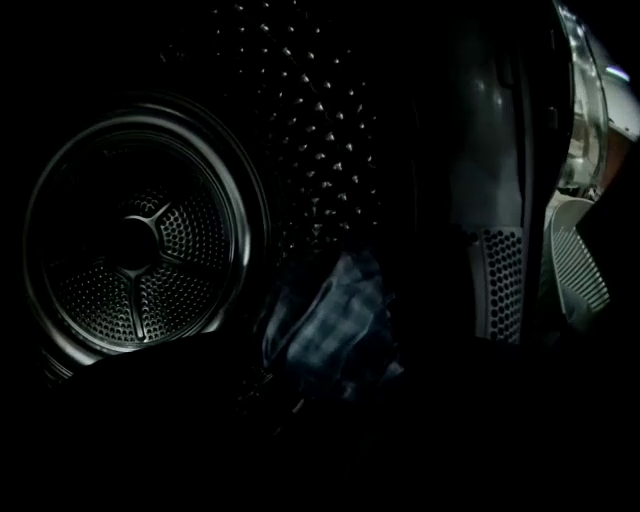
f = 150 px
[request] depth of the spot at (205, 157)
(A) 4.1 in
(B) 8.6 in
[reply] B
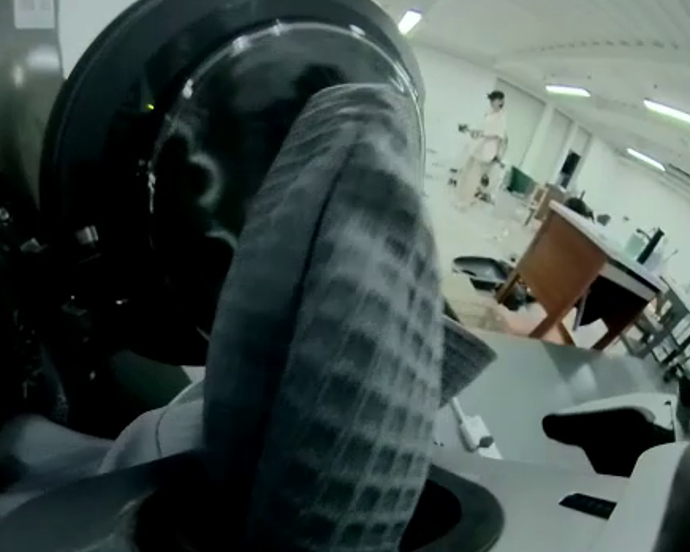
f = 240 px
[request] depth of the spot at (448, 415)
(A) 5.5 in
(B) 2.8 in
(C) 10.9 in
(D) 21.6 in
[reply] D
